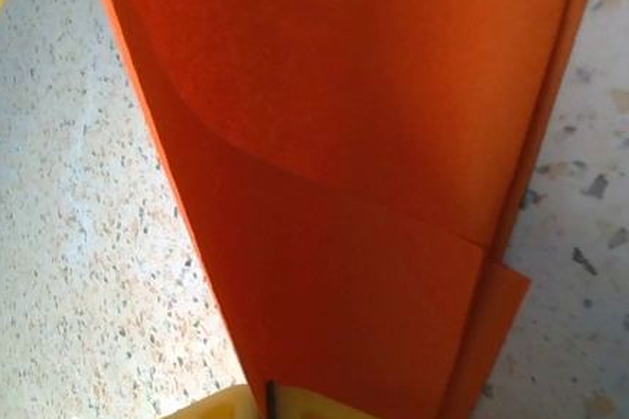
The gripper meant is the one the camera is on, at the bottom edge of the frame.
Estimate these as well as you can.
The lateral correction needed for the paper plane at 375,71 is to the right.
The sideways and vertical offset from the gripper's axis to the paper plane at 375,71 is 0.018 m right and 0.051 m up.
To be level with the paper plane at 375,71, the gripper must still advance 0.027 m.
